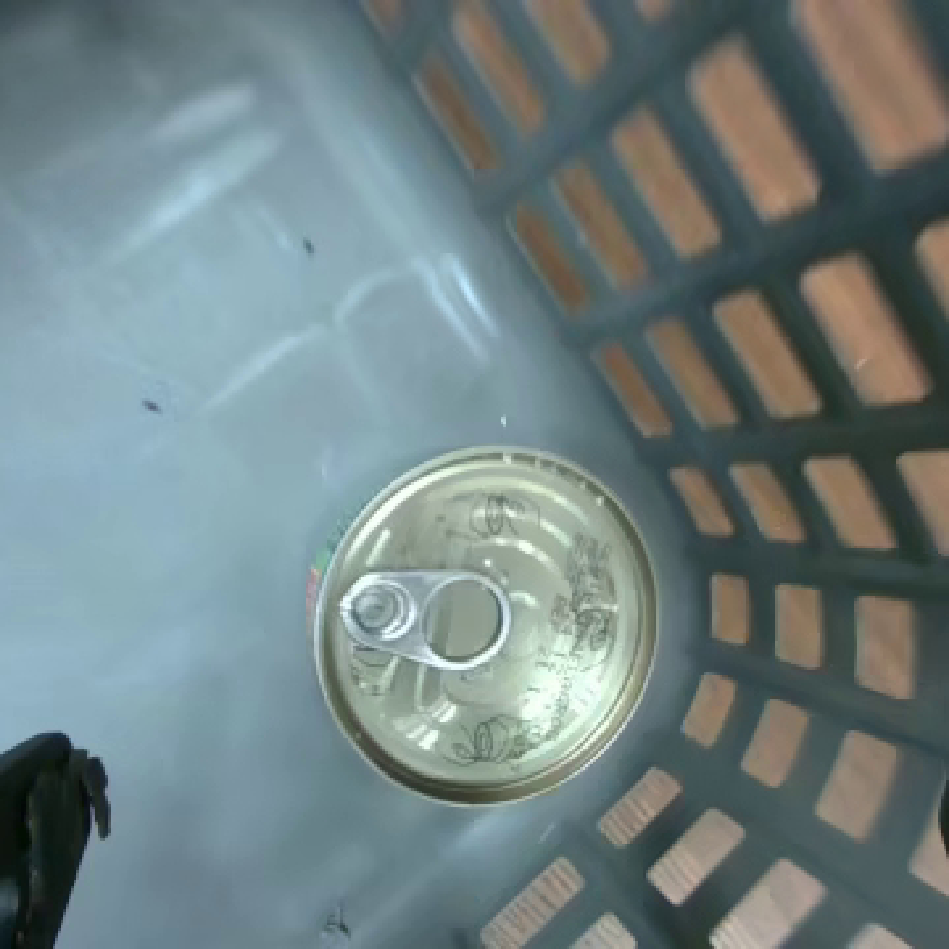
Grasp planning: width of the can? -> About 8.2 centimetres.
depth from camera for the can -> About 21.1 centimetres.
